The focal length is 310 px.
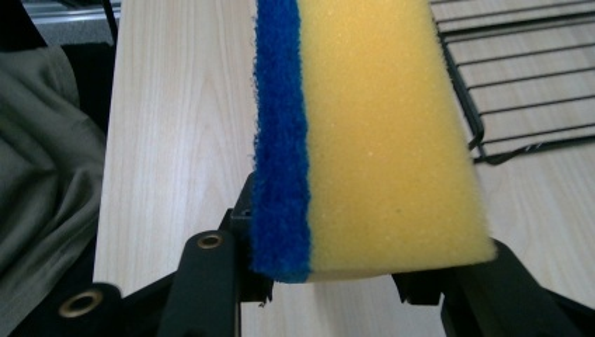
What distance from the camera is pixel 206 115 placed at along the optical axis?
0.215 m

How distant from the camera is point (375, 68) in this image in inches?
2.54

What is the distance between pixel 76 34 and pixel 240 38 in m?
1.225

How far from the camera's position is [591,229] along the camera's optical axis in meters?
0.183

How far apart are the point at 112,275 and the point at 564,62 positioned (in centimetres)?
34.4

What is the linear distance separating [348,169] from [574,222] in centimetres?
20.5

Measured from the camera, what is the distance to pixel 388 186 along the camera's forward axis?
5.8 cm

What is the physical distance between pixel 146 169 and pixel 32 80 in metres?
0.198

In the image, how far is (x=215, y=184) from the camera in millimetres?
196

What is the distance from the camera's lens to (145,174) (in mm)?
198

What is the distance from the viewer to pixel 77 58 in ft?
1.102

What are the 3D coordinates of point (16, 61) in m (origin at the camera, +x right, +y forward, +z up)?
(-0.279, 0.301, 0.106)

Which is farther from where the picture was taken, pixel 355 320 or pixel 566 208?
pixel 566 208

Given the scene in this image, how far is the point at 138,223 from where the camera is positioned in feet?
0.612

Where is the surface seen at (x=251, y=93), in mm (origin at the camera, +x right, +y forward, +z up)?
(-33, 221, 54)

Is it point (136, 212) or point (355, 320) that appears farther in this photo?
point (136, 212)

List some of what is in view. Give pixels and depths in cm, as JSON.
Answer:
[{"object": "sponge", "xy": [365, 134], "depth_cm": 6.1}]
